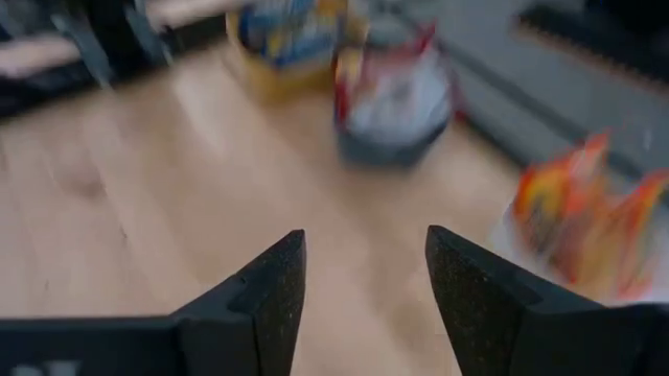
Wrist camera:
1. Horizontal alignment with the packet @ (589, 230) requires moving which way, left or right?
Right.
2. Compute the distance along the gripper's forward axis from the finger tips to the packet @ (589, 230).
About 19.5 cm.
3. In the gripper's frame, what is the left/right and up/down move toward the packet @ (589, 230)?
Right 23.4 cm, then down 9.8 cm.
